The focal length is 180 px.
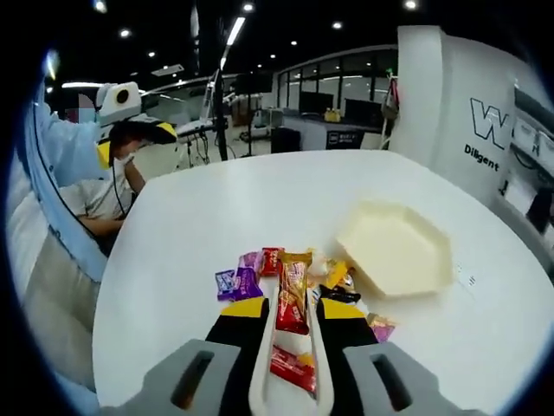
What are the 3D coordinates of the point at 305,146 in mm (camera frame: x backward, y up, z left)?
(-2393, 961, -239)

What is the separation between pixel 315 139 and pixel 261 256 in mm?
2201

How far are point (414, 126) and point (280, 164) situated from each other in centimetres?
218.9

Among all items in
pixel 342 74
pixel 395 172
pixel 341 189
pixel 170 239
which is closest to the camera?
pixel 170 239

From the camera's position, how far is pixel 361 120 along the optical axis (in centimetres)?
240.7

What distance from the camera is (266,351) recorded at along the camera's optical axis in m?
0.057

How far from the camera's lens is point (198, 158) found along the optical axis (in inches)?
118.95

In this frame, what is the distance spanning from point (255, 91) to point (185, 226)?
2.585 meters

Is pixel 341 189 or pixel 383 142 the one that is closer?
pixel 341 189

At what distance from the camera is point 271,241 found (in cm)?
28.1

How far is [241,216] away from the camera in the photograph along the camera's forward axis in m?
0.335

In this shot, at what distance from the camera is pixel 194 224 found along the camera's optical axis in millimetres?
310

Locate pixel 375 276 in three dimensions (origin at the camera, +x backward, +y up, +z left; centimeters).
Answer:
(-21.6, -8.1, -11.7)

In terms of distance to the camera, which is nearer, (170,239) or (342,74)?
(170,239)

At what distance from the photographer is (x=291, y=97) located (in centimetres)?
484.3

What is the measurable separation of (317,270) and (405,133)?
249.4cm

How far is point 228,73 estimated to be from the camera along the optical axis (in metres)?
4.039
